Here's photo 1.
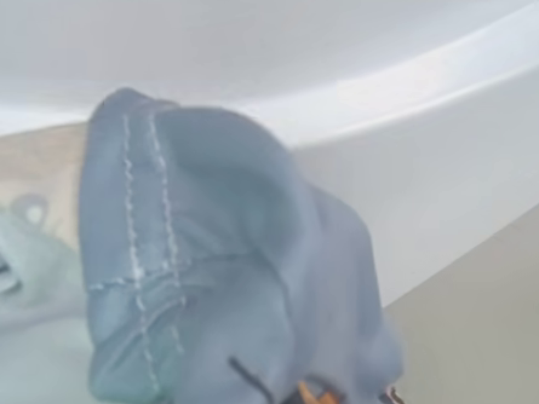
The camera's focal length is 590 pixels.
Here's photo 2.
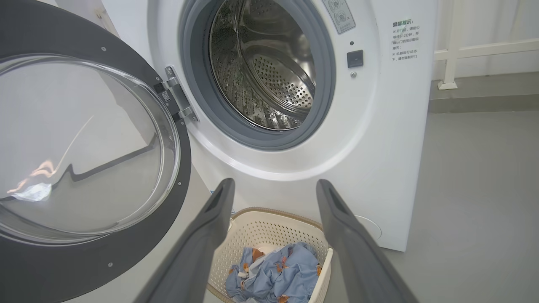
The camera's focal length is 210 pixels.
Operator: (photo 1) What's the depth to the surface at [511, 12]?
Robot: 237 millimeters
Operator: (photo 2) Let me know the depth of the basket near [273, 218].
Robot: 566 millimeters
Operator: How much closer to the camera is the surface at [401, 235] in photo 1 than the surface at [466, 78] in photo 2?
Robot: 673 millimeters
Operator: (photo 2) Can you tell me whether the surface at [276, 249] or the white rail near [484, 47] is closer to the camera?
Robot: the surface at [276, 249]
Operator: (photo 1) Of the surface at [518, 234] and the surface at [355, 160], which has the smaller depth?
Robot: the surface at [355, 160]
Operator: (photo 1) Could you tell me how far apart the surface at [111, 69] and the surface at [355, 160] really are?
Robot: 106 millimeters
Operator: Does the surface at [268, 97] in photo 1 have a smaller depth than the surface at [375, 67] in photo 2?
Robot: yes
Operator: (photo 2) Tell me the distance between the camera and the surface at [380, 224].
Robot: 462 millimeters
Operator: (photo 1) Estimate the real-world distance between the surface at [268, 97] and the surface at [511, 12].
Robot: 95 millimeters
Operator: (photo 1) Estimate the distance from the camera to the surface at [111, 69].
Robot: 219 millimeters
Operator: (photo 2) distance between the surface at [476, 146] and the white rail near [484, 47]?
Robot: 497 millimeters
